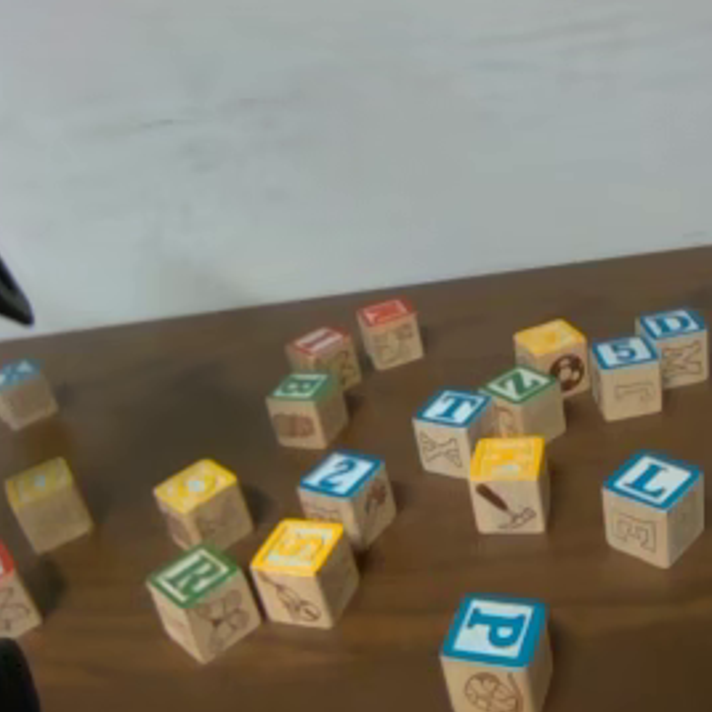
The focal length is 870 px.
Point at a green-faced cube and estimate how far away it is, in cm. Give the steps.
Location: (200, 591)
Opposite edges: (175, 559), (233, 645)
Size in the image = √((233 - 175)² + (645 - 559)²) = 104 px
Real size ≈ 4.1 cm
Depth = focal length × real size / size in the image = 870 × 4.1 / 104 = 34.3 cm
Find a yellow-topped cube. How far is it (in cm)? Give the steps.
Location: (301, 564)
Opposite edges: (253, 572), (357, 572)
Size in the image = 357 - 253 = 104 px
Real size ≈ 4.1 cm
Depth = focal length × real size / size in the image = 870 × 4.1 / 104 = 34.3 cm
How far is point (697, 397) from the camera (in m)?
0.45
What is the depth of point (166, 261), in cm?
62.6
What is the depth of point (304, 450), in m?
0.46
